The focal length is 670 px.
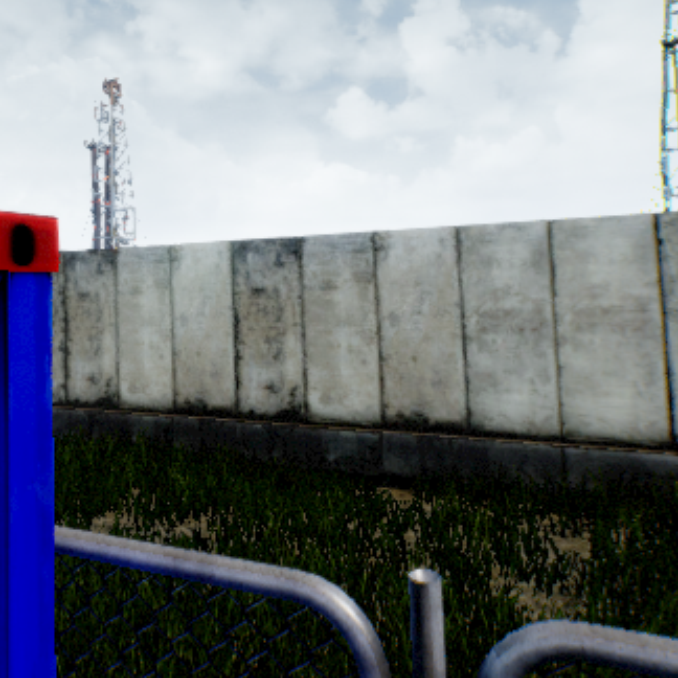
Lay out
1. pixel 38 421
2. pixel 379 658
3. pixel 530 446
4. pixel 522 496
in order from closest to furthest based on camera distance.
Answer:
1. pixel 38 421
2. pixel 379 658
3. pixel 522 496
4. pixel 530 446

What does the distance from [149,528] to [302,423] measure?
3.40m

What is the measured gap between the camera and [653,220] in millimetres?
9112

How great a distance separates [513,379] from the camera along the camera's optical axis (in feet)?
32.3

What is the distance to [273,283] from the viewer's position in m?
10.9

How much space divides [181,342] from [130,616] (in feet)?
20.3

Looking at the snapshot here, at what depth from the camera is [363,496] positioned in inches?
383

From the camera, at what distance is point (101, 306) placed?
12034 millimetres

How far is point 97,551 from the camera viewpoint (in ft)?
5.94

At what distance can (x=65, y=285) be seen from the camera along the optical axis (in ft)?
40.3

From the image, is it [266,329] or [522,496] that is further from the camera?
[266,329]

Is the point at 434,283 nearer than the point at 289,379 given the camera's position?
Yes

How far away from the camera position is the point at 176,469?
34.2ft

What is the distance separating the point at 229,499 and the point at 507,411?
4.00m

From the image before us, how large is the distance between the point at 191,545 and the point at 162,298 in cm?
518

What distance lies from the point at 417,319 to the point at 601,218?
9.12 feet

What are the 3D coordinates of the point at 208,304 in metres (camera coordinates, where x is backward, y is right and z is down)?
(-11.30, -2.27, -0.61)

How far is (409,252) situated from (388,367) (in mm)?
1745

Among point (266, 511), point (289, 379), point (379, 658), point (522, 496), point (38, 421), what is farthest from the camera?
point (289, 379)

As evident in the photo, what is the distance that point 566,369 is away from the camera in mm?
9629

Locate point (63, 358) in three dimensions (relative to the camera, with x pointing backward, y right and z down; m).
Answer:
(-12.42, -5.31, 0.39)

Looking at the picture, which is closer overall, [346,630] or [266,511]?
[346,630]

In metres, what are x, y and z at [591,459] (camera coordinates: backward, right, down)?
(-9.62, 3.16, 1.47)
